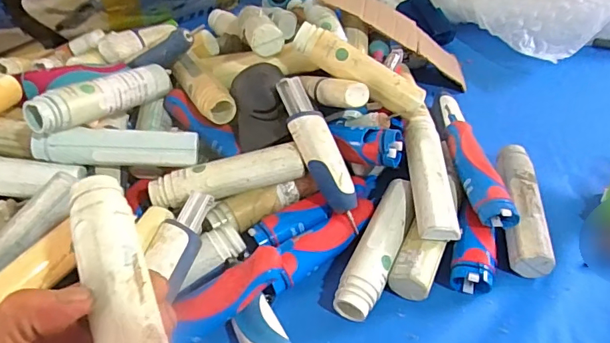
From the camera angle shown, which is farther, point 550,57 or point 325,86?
point 550,57

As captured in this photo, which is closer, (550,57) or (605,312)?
(605,312)

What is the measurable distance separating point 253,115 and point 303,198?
0.311 feet

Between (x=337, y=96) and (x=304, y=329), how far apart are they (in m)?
0.208

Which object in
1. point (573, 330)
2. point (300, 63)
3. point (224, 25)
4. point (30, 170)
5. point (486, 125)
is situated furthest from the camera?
point (224, 25)

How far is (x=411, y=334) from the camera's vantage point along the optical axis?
0.373 metres

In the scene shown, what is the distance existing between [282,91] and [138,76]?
145 millimetres

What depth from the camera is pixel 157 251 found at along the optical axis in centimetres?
36.4

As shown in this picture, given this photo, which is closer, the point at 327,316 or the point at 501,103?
the point at 327,316

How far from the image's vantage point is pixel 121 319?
24.0 cm

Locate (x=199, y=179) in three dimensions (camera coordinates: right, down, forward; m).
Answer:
(-0.095, 0.007, 0.425)

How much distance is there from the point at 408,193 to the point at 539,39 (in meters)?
0.340

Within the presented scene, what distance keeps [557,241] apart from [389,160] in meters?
0.173

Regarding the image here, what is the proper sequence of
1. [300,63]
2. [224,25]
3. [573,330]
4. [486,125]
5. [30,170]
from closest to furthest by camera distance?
[573,330] < [30,170] < [300,63] < [486,125] < [224,25]

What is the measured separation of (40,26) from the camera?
58.5 cm

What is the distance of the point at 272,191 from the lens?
44.3 cm

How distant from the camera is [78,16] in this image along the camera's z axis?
593 millimetres

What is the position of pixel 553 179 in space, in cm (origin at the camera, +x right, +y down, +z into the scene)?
(25.6, 0.9, 48.2)

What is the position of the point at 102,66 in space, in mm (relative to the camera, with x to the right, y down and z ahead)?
(-224, -116, 520)

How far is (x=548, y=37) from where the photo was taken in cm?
61.5

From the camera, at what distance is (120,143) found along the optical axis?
42.3 centimetres

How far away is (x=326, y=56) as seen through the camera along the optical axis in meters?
0.458

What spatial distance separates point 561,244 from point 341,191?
0.208 metres
